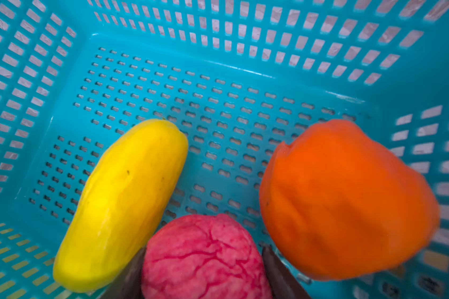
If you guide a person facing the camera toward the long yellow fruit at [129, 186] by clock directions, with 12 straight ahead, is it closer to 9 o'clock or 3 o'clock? 3 o'clock
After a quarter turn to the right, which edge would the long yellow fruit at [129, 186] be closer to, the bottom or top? top
